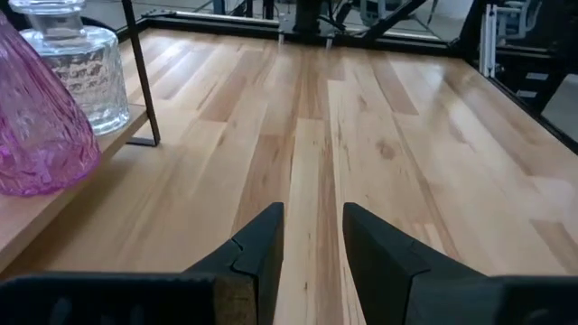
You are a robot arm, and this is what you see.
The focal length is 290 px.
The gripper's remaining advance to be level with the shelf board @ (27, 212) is 6.4 centimetres.
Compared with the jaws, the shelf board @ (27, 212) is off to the left.
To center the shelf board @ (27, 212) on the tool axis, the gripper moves 17.6 centimetres to the left and 3.5 centimetres down.
